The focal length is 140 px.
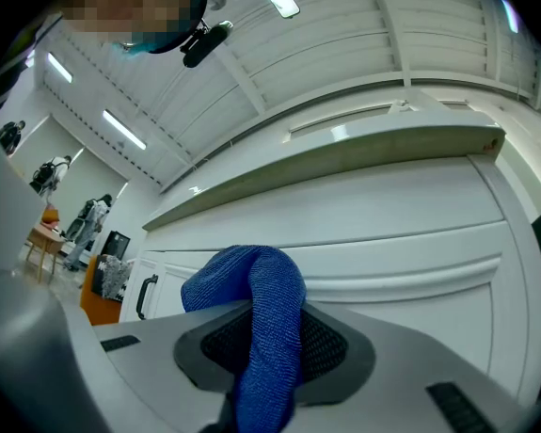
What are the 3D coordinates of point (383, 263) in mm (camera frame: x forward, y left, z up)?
(90, -90, -36)

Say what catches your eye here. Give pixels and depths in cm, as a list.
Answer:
- blue cloth (258,351): 6.7 cm

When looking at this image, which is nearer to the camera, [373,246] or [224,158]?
[373,246]

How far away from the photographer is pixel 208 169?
7.561 feet

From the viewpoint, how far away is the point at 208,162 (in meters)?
2.59

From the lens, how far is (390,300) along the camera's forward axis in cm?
7.5

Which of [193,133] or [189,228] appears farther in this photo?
[193,133]

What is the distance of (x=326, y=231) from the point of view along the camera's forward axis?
0.447 ft

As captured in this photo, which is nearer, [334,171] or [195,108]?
[334,171]

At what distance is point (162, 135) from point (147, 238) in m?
3.00

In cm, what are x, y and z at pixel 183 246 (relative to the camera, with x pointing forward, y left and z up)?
(27.6, 18.6, -6.1)

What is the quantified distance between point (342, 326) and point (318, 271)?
0.200 feet

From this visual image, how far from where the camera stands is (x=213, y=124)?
7.235 ft

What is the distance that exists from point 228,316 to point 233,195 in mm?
204

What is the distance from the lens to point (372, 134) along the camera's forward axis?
0.397ft

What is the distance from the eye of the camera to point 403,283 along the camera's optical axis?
74 millimetres

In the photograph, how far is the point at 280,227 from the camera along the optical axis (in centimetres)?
16.9

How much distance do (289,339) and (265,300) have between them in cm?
2.9
